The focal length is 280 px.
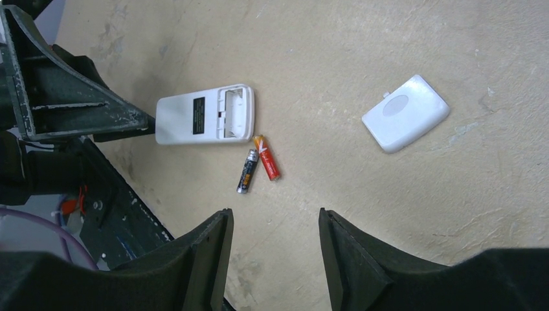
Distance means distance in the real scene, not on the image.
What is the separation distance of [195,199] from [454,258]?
242 mm

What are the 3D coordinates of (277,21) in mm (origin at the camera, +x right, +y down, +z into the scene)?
(-2, -127, 259)

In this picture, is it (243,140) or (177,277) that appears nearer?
(177,277)

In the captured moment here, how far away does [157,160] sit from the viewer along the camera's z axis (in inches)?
13.60

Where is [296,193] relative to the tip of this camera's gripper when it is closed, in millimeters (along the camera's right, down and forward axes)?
(16, 3, 93)

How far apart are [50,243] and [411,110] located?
597 millimetres

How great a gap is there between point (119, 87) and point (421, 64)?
0.39m

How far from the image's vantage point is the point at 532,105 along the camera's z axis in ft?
0.53

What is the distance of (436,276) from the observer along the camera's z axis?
4.3 cm

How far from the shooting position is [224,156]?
28.6 centimetres

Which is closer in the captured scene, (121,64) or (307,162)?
(307,162)

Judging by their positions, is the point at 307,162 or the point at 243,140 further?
the point at 243,140

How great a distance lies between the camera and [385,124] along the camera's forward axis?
19.9cm

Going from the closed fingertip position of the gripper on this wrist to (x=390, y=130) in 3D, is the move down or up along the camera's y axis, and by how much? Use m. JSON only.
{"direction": "up", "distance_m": 0.046}

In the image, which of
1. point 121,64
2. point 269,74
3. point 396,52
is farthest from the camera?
point 121,64

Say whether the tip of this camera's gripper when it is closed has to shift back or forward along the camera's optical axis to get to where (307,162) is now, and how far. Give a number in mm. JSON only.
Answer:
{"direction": "forward", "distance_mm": 89}

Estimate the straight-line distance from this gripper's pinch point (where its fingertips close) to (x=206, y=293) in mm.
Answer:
65

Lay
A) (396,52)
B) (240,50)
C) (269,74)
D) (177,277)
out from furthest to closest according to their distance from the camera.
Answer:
(240,50)
(269,74)
(396,52)
(177,277)

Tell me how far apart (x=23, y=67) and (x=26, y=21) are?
0.04 metres

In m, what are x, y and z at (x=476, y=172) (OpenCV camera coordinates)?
(0.123, 0.008, 0.174)

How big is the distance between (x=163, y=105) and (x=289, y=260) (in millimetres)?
215

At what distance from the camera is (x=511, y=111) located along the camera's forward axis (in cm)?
16.6

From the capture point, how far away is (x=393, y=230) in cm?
19.9

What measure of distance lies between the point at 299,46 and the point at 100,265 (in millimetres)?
395

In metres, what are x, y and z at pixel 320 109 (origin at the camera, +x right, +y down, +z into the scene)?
(0.033, -0.041, 0.232)

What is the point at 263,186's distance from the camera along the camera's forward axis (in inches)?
10.19

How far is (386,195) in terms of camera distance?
0.20 metres
